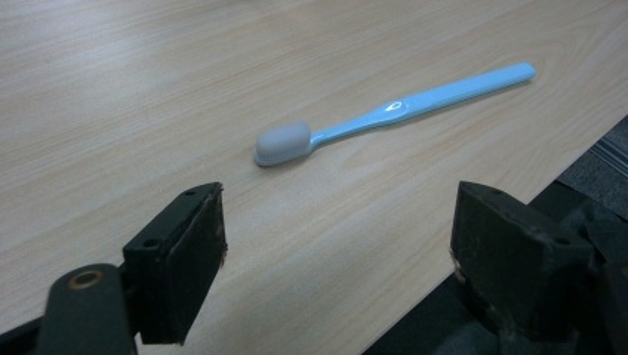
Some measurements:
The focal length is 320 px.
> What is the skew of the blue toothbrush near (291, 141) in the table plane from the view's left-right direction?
25°
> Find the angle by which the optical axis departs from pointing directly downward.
31°
